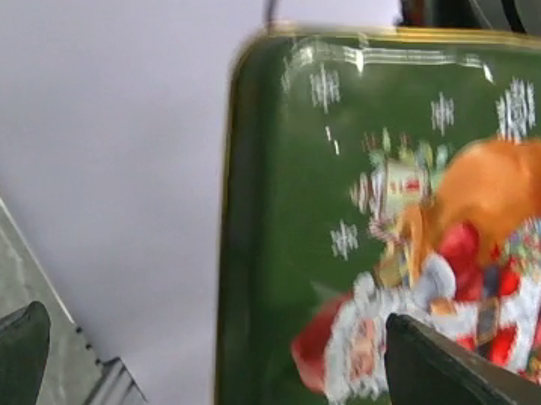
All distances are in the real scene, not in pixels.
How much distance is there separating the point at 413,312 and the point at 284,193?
0.204ft

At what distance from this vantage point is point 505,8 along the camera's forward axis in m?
0.29

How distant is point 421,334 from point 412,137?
62 mm

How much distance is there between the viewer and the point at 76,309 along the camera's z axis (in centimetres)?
91.9

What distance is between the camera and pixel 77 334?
2.829 ft

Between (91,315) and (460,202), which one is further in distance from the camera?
(91,315)

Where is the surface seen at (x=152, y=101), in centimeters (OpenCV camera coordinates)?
(-16.6, -14.1, 83.7)

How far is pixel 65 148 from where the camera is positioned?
2.820 feet

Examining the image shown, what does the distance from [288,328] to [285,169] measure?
42mm

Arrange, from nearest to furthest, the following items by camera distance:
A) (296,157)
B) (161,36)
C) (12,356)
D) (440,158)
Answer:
1. (12,356)
2. (296,157)
3. (440,158)
4. (161,36)

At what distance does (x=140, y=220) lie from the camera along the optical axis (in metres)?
0.88

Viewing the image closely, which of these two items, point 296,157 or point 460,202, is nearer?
point 296,157

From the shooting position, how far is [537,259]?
20.6 cm

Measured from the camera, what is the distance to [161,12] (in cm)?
81.0

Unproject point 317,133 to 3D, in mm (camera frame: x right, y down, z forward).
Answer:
(11, -17, 149)

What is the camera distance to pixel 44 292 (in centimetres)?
82.2

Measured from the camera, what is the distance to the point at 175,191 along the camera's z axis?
866mm

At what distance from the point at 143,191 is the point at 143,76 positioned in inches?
6.51

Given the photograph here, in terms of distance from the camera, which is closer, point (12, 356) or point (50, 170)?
point (12, 356)

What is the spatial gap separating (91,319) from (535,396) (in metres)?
0.91

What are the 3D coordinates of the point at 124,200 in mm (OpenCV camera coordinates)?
(-218, -2, 873)

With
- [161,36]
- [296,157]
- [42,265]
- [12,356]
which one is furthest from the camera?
[42,265]

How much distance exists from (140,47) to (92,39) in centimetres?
6.9
